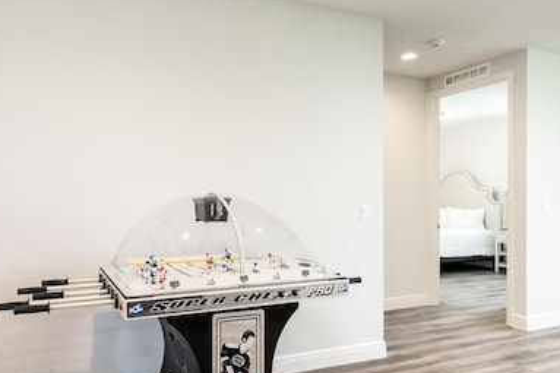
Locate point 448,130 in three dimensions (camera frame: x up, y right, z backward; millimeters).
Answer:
(1014, 3095, -8983)

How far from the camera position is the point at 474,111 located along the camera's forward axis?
7595mm

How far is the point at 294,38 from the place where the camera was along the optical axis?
3.19 metres

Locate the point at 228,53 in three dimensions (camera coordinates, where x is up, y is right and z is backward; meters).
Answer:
(0.84, -0.34, -2.95)

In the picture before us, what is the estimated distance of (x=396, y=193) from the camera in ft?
16.4

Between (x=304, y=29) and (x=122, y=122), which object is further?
(x=304, y=29)

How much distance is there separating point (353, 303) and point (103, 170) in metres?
1.96

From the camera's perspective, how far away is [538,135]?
14.4 ft

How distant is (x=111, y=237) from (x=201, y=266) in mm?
671

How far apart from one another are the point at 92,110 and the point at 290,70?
1.33 m

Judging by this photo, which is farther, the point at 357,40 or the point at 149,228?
the point at 357,40

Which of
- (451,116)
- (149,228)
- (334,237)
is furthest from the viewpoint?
(451,116)

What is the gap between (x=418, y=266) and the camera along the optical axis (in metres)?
5.09

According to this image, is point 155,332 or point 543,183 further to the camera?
point 543,183

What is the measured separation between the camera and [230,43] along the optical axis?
296cm

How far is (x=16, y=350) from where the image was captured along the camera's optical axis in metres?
2.29

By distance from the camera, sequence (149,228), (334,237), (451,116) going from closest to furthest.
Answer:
1. (149,228)
2. (334,237)
3. (451,116)

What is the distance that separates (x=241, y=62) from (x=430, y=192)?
2.97 m

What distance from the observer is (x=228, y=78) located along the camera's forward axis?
116 inches

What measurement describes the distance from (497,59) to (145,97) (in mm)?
3473

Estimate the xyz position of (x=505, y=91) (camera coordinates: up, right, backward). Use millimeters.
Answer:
(1186, 2821, -6199)

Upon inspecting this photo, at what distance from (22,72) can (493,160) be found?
783cm

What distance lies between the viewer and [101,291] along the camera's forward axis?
1939mm
